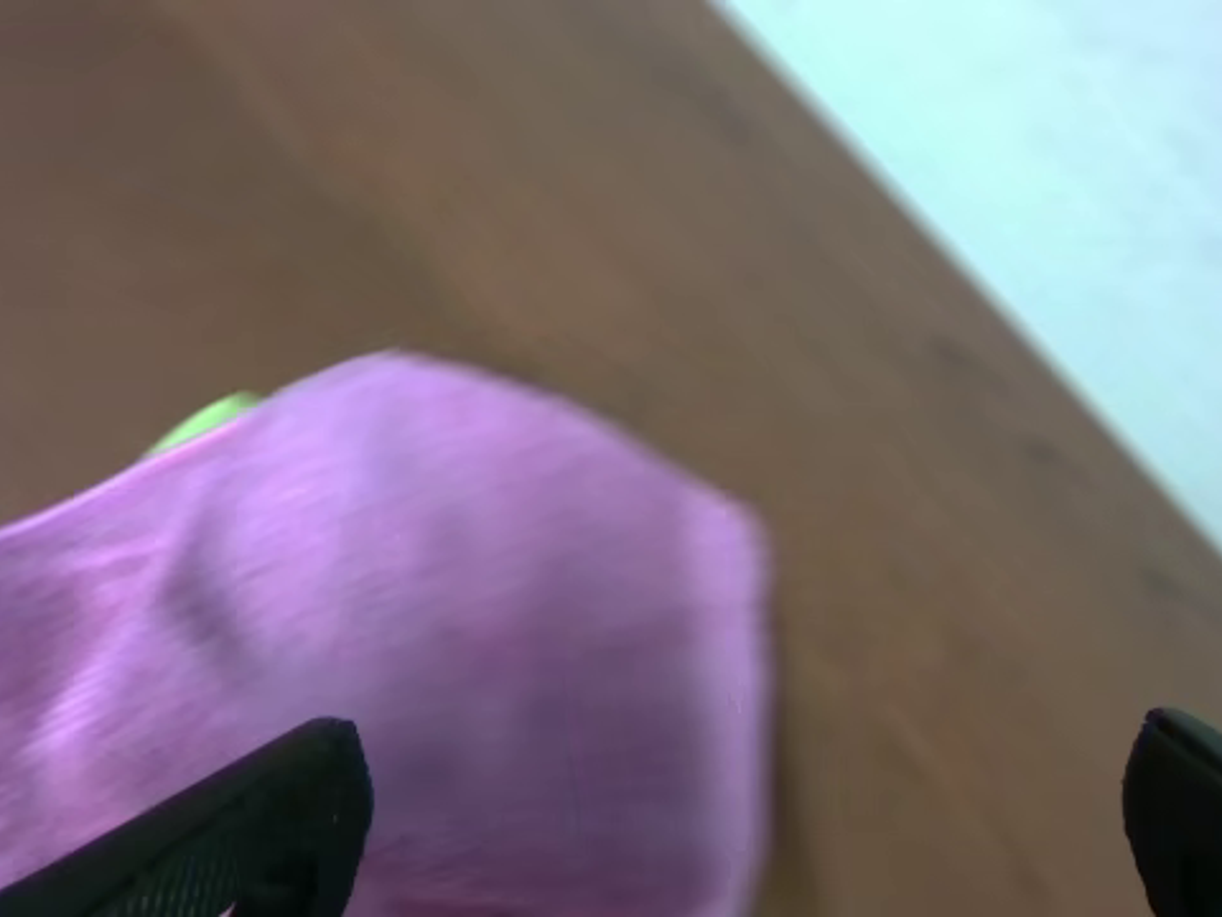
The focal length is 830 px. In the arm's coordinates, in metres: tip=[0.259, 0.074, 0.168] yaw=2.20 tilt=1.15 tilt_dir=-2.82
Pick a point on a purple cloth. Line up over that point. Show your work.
Purple cloth: pixel (416, 561)
Spot straight below the gripper: (416, 871)
Offset right in the image ~ -0.019 m
Offset up in the image ~ 0.059 m
Image right, in the arm's axes = (cos(yaw), sin(yaw)) = (cos(2.20), sin(2.20)) = (-0.589, 0.808)
Image up, in the arm's axes = (-sin(yaw), cos(yaw)) = (-0.808, -0.589)
Move = offset right * image right + offset up * image up = -0.019 * (-0.589, 0.808) + 0.059 * (-0.808, -0.589) = (-0.036, -0.050) m
New position = tip + move = (0.259, 0.074) + (-0.036, -0.050) = (0.223, 0.024) m
Length of the move = sqrt((-0.036)**2 + (-0.050)**2) = 0.062 m
Lined up before moving (within 0.02 m)? 0.062 >= 0.02, so no
